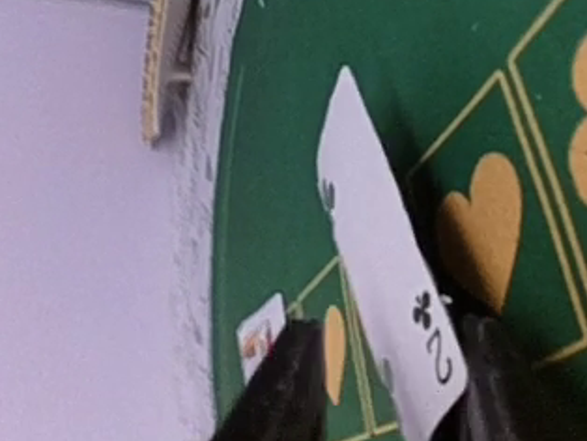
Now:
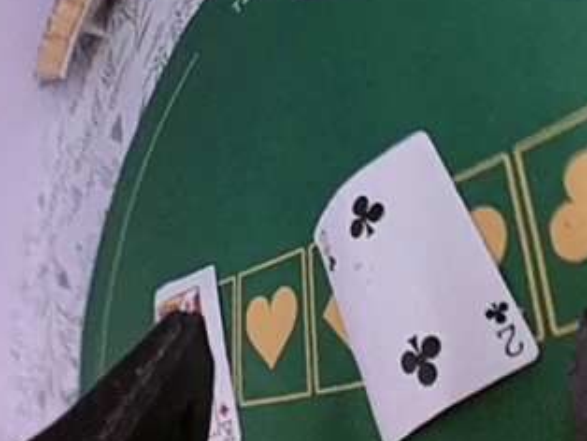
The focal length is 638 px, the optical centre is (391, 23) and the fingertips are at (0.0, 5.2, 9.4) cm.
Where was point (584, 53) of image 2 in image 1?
out of view
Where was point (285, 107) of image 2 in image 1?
[304, 94]
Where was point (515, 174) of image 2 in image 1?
[514, 96]
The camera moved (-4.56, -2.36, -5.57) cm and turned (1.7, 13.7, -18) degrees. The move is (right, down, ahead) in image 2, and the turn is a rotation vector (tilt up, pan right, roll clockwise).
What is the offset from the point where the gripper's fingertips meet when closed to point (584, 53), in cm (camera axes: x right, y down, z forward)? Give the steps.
Same point in image 1: out of view, so can't triangulate
Depth ≈ 17.4 cm
Right of the camera = (x - centre x) · depth / focal length = (584 - 391) · 17.4 / 638 = 5.3 cm
Down from the camera = (y - centre y) · depth / focal length = (53 - 23) · 17.4 / 638 = 0.8 cm
From the fingertips = (right, down, depth) - fingertips = (5.3, 0.8, 17.4) - (0.0, 5.2, 9.4) = (5.3, -4.4, 8.0) cm
Is that point where the fingertips would close? no
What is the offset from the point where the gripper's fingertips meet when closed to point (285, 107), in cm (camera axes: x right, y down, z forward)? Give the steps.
Same point in image 1: (304, 94)
Lens distortion: small
With the camera's turn undone = (304, 94) rotated by (-1.7, -13.7, 18) degrees = (119, 61)
Shift in x = 119 - 285 = -166 px
Pixels from centre = 119 - 391 = -272 px
Depth = (focal length · move right - pixels from centre · move ahead) / shift = (638 · (-4.56) - (-272) · (-5.57)) / (-166) = (-2909.28 - 1515.04) / (-166) = -4424.32 / (-166) = 26.7 cm
Right of the camera = (x - centre x) · depth / focal length = (285 - 391) · 26.7 / 638 = -4.4 cm
Down from the camera = (y - centre y) · depth / focal length = (107 - 23) · 26.7 / 638 = 3.5 cm
From the fingertips = (right, down, depth) - fingertips = (-4.4, 3.5, 26.7) - (0.0, 5.2, 9.4) = (-4.4, -1.7, 17.3) cm
Is that point where the fingertips would close? no
